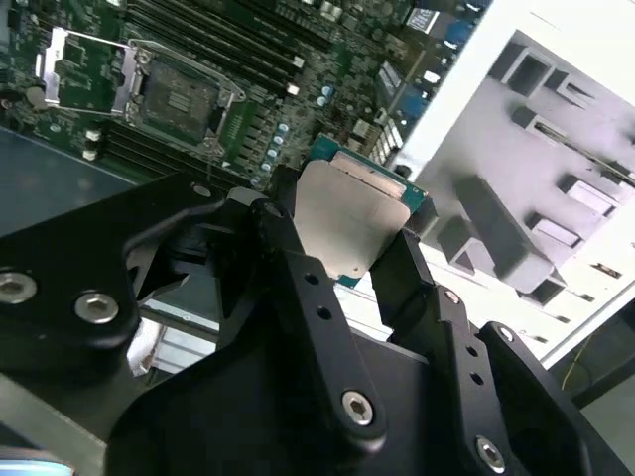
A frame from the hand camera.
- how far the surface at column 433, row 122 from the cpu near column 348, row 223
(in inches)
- ~3.3 inches
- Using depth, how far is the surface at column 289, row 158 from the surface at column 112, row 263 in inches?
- ~12.1 inches
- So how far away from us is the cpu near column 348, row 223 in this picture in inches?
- ~5.9 inches
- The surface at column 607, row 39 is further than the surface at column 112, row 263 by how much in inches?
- ~9.7 inches
